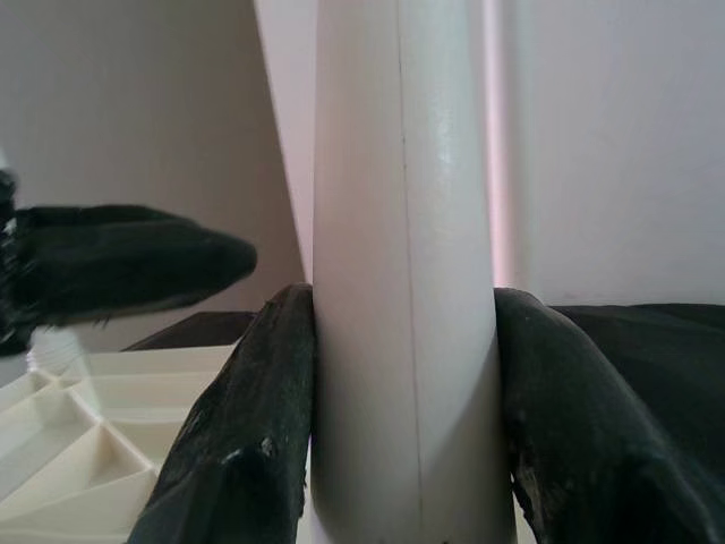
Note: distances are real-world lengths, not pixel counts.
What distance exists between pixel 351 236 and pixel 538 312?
1.33 inches

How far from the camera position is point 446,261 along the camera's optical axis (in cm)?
7.2

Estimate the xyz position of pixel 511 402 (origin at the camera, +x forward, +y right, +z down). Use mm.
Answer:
(66, 22, 20)

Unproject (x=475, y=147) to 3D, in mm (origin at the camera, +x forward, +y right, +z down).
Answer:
(79, 19, -20)

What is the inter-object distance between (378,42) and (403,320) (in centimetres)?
4.6

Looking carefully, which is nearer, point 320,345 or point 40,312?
point 320,345

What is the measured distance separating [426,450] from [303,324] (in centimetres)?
2.7

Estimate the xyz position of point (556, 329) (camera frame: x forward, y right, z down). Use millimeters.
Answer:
(71, 30, 10)

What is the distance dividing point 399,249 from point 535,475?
0.037 m

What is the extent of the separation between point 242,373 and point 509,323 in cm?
4.3

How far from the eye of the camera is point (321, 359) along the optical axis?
3.03 inches

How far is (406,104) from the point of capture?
7.5 cm

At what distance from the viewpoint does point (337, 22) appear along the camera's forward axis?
8.1cm

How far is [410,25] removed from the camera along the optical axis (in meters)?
0.076

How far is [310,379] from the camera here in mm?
74

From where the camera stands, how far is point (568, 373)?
2.46 inches

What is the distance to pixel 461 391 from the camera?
69 mm

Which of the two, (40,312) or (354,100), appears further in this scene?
(40,312)

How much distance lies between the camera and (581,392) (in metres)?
0.060

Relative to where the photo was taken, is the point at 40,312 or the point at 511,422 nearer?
the point at 511,422

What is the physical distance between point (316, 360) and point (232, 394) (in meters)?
0.019
